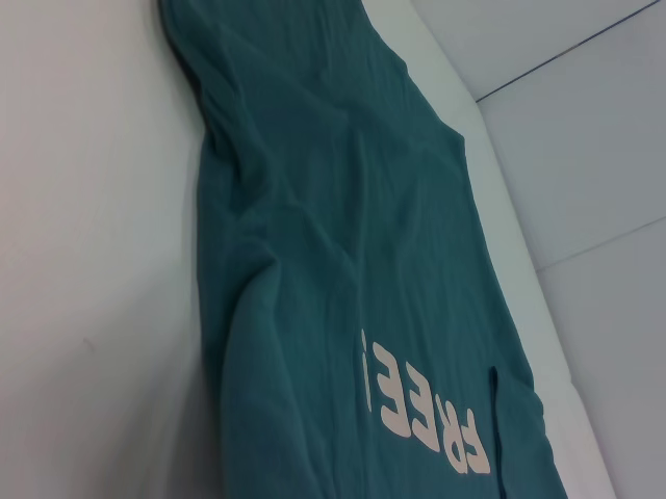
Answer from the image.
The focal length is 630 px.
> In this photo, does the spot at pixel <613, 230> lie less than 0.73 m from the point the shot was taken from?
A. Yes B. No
B
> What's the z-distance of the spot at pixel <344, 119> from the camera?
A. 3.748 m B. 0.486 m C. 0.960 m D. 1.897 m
B
